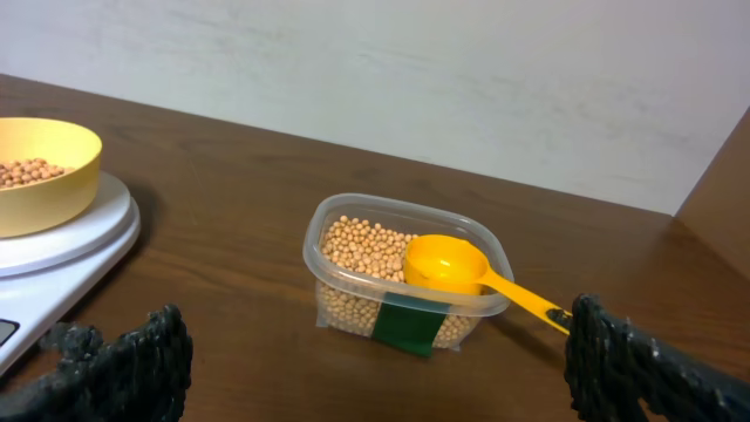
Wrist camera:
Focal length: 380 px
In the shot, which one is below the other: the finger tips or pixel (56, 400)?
pixel (56, 400)

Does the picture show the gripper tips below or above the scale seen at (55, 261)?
below

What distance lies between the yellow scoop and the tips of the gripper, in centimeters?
20.9 centimeters

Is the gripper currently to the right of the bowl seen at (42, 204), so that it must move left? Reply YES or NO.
YES

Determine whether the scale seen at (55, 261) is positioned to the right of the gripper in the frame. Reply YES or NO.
NO

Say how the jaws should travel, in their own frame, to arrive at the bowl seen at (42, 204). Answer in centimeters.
22.0 centimeters to the left, 3.0 centimeters down, 15.6 centimeters forward

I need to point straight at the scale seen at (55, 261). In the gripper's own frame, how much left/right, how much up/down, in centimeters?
21.9 centimeters to the left, 7.0 centimeters down

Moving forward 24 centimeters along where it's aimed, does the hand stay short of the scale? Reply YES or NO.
NO

